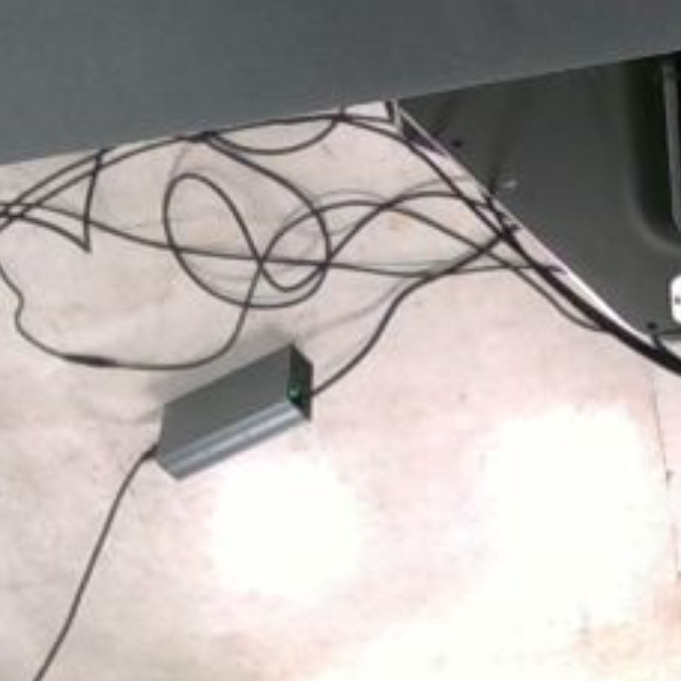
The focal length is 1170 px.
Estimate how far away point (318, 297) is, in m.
1.274
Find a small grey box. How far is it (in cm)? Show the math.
Pixel: (264, 398)
Edge pixels: (156, 450), (312, 375)
Span in pixels = √((312 − 156)² + (450 − 375)²) = 173 px
Physical span ≈ 20.1 cm
Distance from the camera = focal length × physical span / span in pixels = 1170 × 20.1 / 173 = 135.9 cm
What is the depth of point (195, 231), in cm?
122.7
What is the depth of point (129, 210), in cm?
120.7
